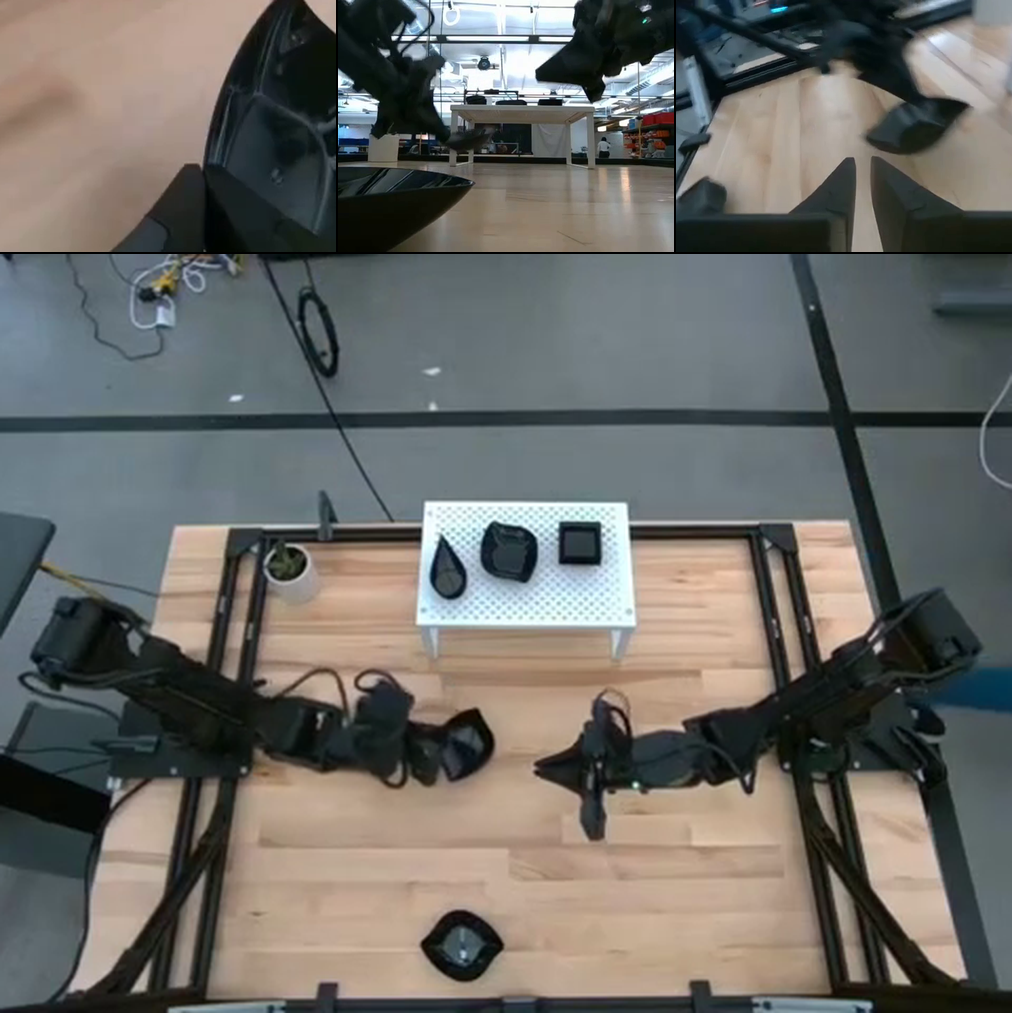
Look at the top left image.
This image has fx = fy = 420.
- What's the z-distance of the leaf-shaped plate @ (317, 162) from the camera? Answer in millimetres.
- 131 millimetres, roughly.
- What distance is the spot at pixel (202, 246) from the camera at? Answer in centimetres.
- It's roughly 6.7 centimetres from the lens.
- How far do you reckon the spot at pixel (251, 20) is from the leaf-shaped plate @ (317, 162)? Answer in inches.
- Looks like 4.9 inches.
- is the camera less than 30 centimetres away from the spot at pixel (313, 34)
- yes
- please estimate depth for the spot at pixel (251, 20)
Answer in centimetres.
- 23.2 centimetres, roughly.
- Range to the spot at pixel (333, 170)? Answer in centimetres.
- Approximately 13.3 centimetres.
